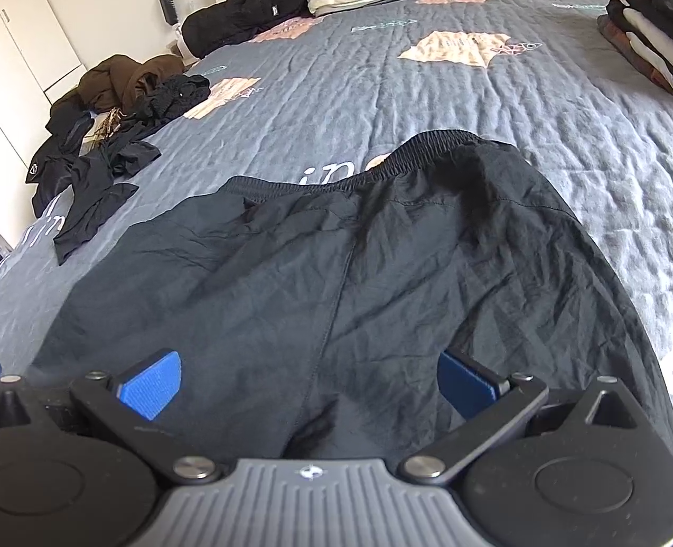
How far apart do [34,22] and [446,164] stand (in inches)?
100.01

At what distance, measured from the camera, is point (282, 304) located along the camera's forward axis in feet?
0.956

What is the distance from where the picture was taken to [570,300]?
0.783 feet

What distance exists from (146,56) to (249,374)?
7.315ft

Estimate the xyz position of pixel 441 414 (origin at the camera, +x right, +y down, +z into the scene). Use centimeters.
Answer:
(6.2, 8.3, 21.5)

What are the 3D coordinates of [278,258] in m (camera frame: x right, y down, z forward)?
(-0.046, -0.012, 0.312)

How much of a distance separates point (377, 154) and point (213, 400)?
0.323 metres

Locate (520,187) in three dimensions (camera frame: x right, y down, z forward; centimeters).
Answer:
(15.0, -6.8, 28.9)

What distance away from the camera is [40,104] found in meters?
1.597

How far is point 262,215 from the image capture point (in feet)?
1.205

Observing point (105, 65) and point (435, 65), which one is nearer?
point (435, 65)

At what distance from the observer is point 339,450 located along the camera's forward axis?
0.212 m

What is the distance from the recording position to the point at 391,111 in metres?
0.502

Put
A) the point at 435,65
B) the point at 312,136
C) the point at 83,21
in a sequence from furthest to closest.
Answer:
the point at 83,21, the point at 435,65, the point at 312,136

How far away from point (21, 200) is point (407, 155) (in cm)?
211.5

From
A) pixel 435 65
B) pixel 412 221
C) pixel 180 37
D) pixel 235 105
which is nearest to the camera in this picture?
pixel 412 221

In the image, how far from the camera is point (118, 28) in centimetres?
164.7

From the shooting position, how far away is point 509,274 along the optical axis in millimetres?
265

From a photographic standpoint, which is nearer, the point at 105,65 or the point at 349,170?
the point at 349,170

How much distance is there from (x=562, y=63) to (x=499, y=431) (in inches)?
25.08

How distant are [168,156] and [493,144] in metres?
0.519

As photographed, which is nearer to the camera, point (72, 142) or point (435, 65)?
point (435, 65)

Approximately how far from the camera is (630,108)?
36.0cm
